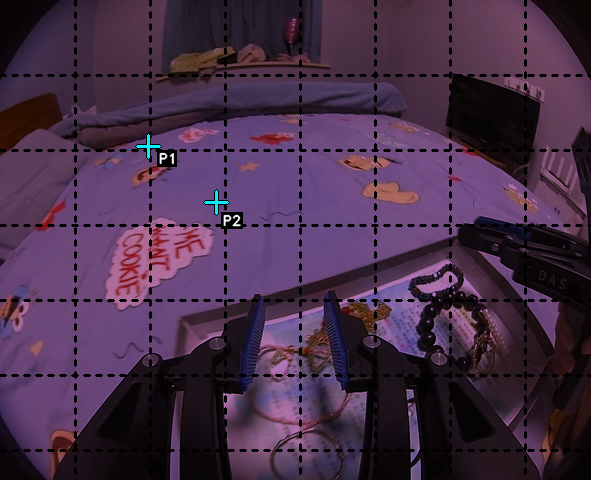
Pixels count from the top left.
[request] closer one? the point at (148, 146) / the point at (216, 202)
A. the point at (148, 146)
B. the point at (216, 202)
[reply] B
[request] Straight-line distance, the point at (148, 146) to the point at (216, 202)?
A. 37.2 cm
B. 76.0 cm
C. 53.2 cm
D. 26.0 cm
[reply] C
